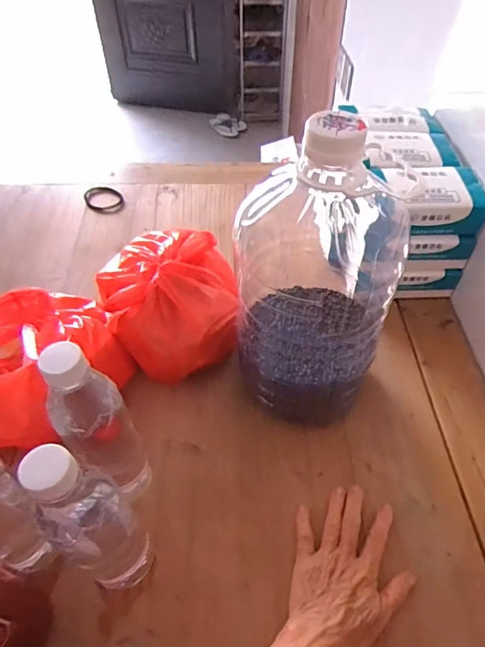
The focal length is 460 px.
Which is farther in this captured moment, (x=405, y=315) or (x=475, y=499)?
(x=405, y=315)

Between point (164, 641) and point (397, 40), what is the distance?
5.795 feet

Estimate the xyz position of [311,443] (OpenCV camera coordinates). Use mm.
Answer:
(85, 146, 547)

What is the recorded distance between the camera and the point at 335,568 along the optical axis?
0.428 m

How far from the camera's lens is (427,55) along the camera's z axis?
1659 millimetres

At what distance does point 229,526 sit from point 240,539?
1.8cm

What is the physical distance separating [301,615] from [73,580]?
0.744 feet

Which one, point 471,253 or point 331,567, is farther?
point 471,253

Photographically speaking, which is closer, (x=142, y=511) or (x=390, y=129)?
(x=142, y=511)

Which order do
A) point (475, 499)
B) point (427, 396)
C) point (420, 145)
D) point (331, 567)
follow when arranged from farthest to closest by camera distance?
point (420, 145) > point (427, 396) > point (475, 499) > point (331, 567)

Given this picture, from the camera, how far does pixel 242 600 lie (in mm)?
443

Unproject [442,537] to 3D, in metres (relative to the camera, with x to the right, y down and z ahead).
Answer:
(0.213, 0.228, 0.468)

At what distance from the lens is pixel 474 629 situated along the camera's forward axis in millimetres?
414

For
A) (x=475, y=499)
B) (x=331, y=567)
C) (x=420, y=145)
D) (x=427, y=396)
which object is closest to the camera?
(x=331, y=567)

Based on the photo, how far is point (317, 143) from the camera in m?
0.354

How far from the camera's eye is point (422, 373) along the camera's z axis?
1.985ft

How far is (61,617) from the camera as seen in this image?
1.438 ft

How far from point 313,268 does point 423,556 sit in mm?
439

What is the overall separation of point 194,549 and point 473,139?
654mm

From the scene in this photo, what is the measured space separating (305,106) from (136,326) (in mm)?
1644

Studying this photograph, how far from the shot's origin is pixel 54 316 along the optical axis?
57.6 cm

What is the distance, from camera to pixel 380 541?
0.449m

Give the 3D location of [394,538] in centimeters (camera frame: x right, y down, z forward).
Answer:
(16.0, 22.6, 46.7)
